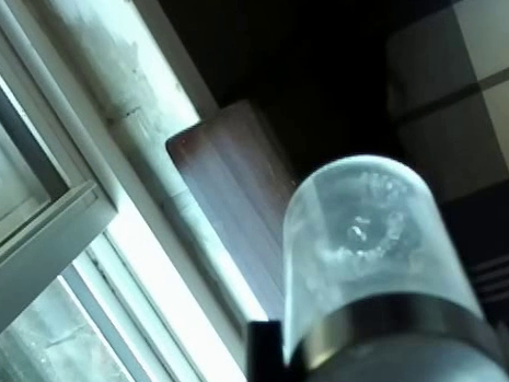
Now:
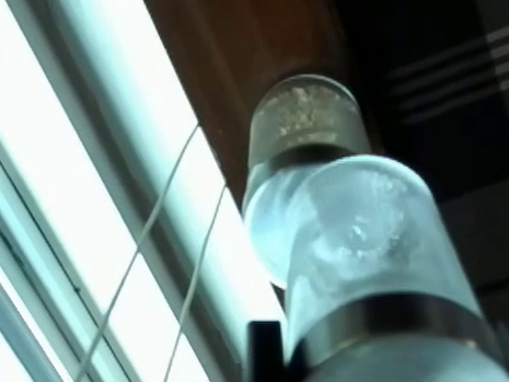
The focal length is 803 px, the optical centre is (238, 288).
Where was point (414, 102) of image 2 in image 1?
[491, 286]
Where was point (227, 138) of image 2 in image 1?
hidden
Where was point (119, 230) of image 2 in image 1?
out of view
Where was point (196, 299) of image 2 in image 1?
out of view
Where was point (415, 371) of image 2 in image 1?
moved
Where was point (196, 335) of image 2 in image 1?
out of view
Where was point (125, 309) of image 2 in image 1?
out of view
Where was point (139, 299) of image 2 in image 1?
out of view
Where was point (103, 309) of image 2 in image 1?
out of view
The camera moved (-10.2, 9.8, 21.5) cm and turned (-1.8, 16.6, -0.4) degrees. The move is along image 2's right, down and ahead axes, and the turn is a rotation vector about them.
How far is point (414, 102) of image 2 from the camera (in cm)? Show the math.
In image 1: (491, 286)
Lens distortion: small
With the camera's turn undone = (491, 286) rotated by (1.8, -16.6, 0.4) degrees = (251, 262)
Disparity in x = 251 - 414 = -163 px
Pixels from centre = 251 - 238 = 13 px
Depth = (focal length * move right - pixels from centre * move ahead) / disparity = (803 * (-10.2) - 13 * 21.5) / (-163) = (-8190.6 - 279.5) / (-163) = -8470.1 / (-163) = 52.0 cm
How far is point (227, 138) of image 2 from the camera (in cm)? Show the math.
In image 1: hidden, so can't triangulate
Depth ≈ 31.5 cm
